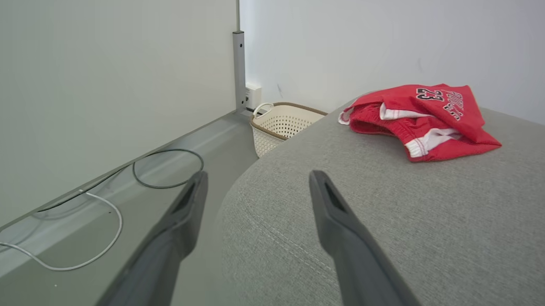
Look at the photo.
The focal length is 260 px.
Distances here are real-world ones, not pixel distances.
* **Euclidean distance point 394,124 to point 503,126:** 18 cm.
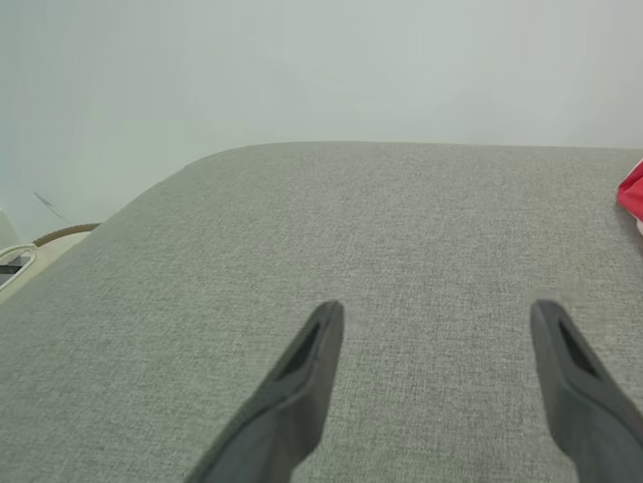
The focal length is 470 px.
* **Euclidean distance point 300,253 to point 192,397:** 10 cm.
